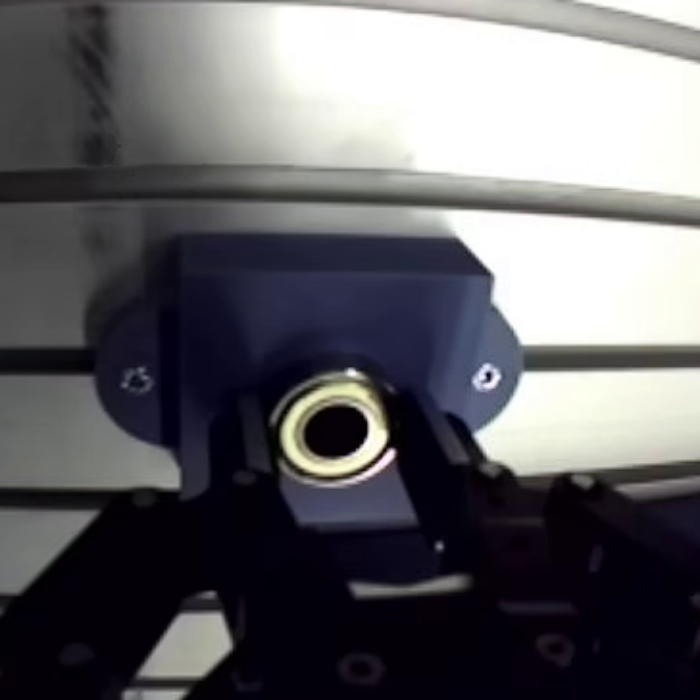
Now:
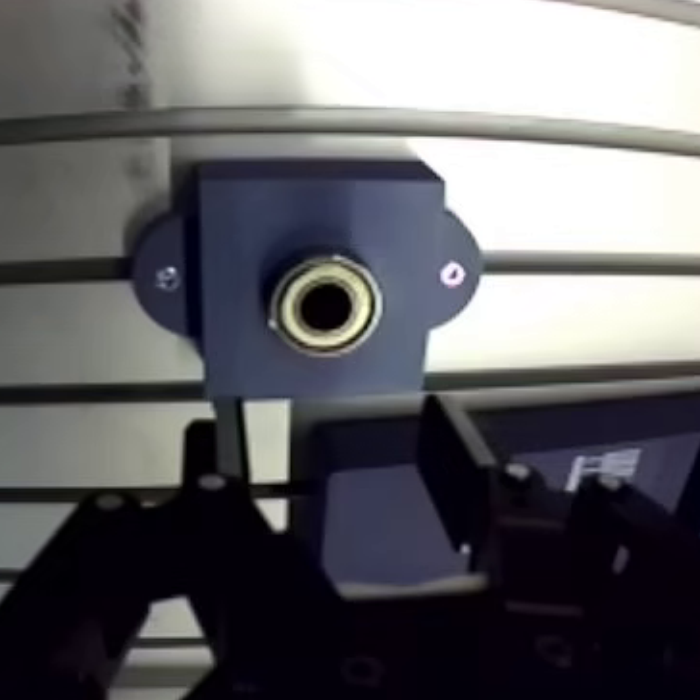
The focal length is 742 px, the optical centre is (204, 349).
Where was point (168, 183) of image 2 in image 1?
[139, 260]
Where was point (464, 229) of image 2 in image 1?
[506, 327]
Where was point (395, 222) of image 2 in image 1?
[426, 322]
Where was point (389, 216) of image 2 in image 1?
[419, 315]
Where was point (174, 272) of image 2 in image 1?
[145, 373]
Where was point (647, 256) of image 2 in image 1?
[695, 345]
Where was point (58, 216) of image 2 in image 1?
[3, 296]
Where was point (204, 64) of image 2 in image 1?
[191, 111]
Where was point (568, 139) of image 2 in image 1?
[624, 213]
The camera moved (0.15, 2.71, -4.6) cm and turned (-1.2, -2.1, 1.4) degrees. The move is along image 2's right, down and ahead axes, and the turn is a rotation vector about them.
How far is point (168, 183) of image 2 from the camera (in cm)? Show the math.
In image 1: (139, 260)
Lens distortion: small
With the camera's turn undone = (139, 260) rotated by (1.2, 2.1, -1.4) degrees = (164, 246)
Parallax in y = 246 - 183 = 63 px
Pixels from centre = 246 - 349 = -103 px
Depth = (focal length × move down - pixels from centre × move ahead) / parallax = (742 × 2.71 - (-103) × (-4.6)) / 63 = (2010.82 - 473.8) / 63 = 1537.02 / 63 = 24.4 cm
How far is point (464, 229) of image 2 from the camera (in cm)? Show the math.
In image 1: (506, 327)
Lens distortion: too large to triangulate
Depth by eye ≈ 23.5 cm
